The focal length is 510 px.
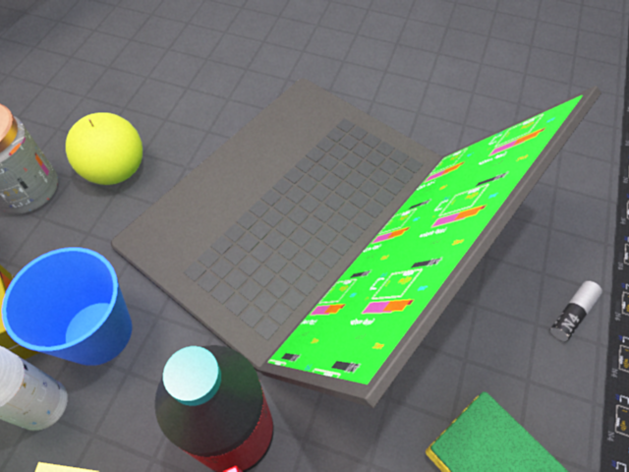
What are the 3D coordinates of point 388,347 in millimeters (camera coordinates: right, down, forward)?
(45, 68, 308)

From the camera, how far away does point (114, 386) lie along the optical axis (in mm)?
458

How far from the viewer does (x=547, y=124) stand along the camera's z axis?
0.414 m

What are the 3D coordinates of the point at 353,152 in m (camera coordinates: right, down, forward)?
(0.044, -0.094, 0.581)

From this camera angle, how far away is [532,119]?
17.83 inches

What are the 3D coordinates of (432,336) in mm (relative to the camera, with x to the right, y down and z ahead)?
(112, 95, 483)

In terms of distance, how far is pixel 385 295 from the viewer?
376 mm

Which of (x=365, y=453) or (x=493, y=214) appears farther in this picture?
(x=365, y=453)

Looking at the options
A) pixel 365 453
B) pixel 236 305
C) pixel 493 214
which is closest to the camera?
pixel 493 214

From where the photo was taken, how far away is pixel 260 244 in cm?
51.9

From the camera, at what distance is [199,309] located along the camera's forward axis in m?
0.484

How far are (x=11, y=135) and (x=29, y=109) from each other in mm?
172

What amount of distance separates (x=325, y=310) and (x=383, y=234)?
4.09 inches

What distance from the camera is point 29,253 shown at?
1.732 ft

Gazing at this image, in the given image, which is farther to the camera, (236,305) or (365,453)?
(236,305)

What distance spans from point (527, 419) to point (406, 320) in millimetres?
208

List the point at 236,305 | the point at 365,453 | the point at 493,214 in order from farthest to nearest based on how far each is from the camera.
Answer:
the point at 236,305
the point at 365,453
the point at 493,214

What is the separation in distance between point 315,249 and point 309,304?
0.060 metres

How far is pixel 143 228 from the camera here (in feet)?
1.736

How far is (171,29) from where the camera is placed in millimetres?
708

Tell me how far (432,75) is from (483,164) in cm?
25.7

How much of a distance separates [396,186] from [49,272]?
35.0 cm
